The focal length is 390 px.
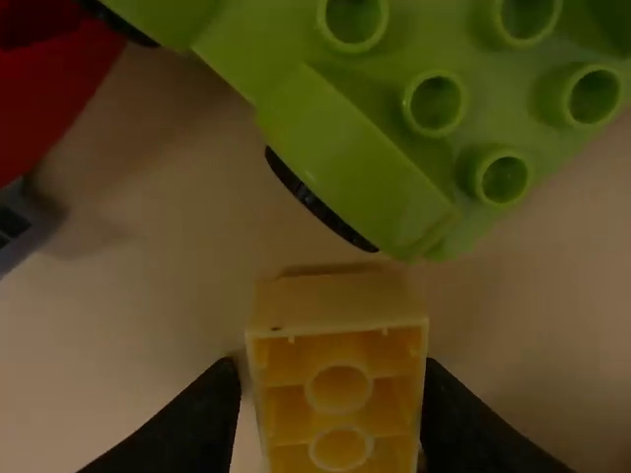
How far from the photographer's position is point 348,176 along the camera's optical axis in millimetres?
55

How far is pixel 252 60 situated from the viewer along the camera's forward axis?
0.182ft

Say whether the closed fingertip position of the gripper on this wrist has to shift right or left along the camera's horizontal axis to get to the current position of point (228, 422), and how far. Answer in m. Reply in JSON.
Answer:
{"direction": "left", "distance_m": 0.022}

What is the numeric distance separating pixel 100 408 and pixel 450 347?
93mm

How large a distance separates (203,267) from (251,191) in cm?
2.1

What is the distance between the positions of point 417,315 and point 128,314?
6.7 cm

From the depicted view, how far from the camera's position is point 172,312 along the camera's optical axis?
9.1cm

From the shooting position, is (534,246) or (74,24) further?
(534,246)

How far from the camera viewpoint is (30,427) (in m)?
0.10

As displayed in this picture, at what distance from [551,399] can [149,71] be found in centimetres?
13.0

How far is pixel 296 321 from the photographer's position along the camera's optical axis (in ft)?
0.23

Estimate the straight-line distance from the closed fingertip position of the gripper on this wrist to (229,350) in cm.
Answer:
2.5

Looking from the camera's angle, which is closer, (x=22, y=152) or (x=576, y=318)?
(x=22, y=152)

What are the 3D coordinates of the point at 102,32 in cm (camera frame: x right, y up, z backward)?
(-3.6, 3.4, -6.2)

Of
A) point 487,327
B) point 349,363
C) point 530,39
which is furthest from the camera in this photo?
point 487,327

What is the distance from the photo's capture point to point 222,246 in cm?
8.6

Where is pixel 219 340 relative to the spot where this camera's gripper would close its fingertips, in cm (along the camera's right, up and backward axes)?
(-2.6, 1.0, 0.0)

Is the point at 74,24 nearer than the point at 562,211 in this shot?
Yes

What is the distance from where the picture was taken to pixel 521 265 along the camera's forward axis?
0.09 m

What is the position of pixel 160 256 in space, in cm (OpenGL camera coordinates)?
(-3.7, -0.4, -8.6)

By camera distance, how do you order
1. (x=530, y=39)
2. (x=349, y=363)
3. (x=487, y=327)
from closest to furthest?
1. (x=530, y=39)
2. (x=349, y=363)
3. (x=487, y=327)

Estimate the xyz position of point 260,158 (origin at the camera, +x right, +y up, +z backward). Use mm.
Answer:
(-13, 17, -79)

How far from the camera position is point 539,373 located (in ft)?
0.34

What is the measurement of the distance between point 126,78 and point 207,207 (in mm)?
28

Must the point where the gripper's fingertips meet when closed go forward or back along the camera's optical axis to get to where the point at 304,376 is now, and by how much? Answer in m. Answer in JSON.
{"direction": "back", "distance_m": 0.022}

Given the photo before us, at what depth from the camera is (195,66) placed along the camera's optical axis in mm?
72
